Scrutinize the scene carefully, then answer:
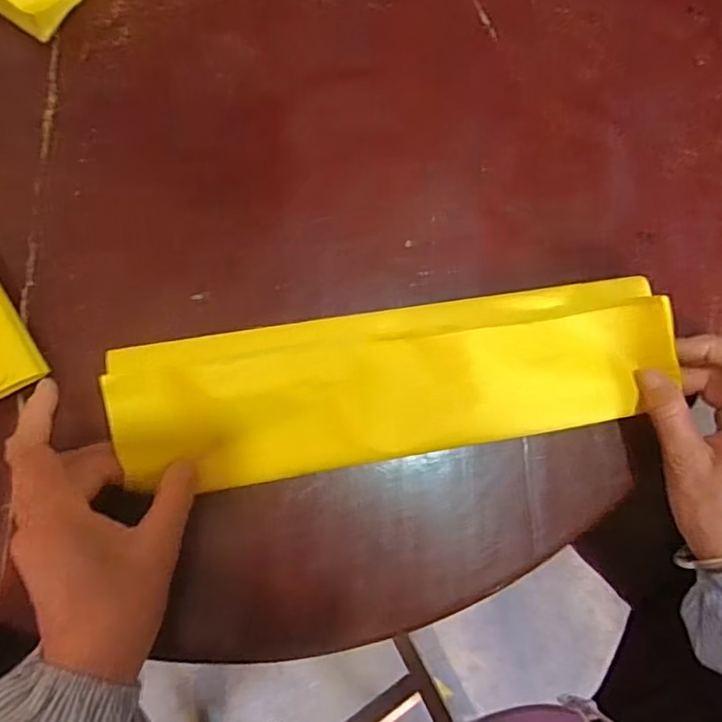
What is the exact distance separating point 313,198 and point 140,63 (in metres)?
0.150

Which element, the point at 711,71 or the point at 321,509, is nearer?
the point at 321,509

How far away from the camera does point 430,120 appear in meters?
0.427

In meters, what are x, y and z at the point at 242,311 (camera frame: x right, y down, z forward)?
(-0.079, -0.032, 0.389)

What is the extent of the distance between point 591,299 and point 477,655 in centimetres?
67.0

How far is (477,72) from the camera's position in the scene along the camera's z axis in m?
0.438

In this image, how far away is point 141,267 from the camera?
1.259 ft

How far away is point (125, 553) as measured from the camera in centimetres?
29.9

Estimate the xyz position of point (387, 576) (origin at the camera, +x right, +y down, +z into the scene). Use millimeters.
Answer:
(16, 137, 375)

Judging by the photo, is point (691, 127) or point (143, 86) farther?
point (691, 127)

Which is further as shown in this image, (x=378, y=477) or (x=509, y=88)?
(x=509, y=88)

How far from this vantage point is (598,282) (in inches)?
15.97

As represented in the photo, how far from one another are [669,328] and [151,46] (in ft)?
1.287

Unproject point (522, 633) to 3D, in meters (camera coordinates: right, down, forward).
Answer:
(0.236, 0.404, 0.877)

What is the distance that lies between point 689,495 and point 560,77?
0.305 metres

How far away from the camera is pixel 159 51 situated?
409mm

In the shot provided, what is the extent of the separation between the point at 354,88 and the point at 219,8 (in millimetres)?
110

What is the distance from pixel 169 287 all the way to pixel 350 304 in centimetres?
12.0

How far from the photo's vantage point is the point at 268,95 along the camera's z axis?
416 mm

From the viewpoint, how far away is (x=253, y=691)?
2.702 ft

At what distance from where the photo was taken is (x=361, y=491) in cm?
38.0
